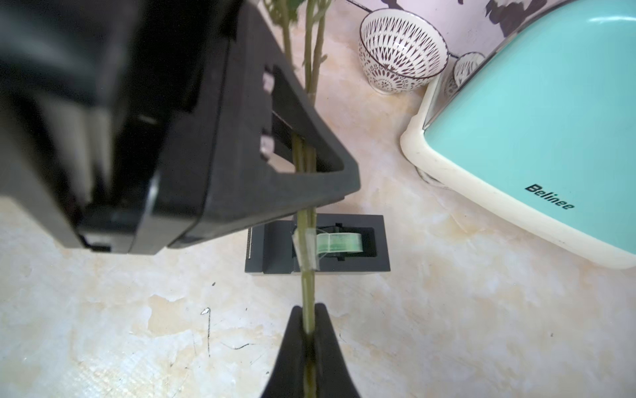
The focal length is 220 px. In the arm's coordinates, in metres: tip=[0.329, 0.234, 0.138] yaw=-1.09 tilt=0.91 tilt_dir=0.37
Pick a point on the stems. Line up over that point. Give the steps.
Stems: pixel (304, 155)
Going straight down, the gripper lands at: (293, 311)
Offset right in the image ≈ -0.006 m (measured in the arm's xy plane; from this camera angle, the point appears right of the landing spot)
Offset up in the image ≈ 0.063 m
Image right, in the arm's axes = (cos(yaw), sin(yaw)) = (cos(-1.09), sin(-1.09)) = (0.462, -0.887)
Image up, in the arm's axes = (-sin(yaw), cos(yaw)) = (0.887, 0.462)
Move = offset right × image right + offset up × image up = -0.006 × (0.462, -0.887) + 0.063 × (0.887, 0.462) = (0.053, 0.034) m
Goal = tip + move = (0.329, 0.234) + (0.053, 0.034) = (0.382, 0.268) m
Length of the move = √(0.053² + 0.034²) = 0.063 m
Lined up before moving (within 0.02 m)? 0.063 ≥ 0.02, so no
